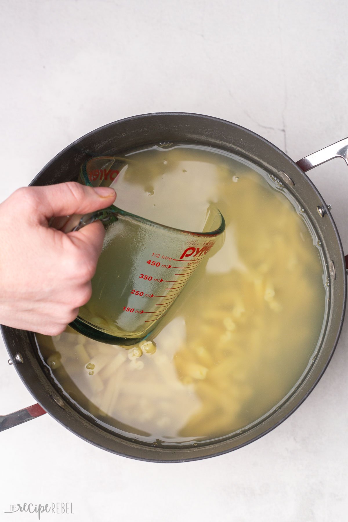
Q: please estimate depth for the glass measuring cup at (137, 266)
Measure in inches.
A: 17.5 in
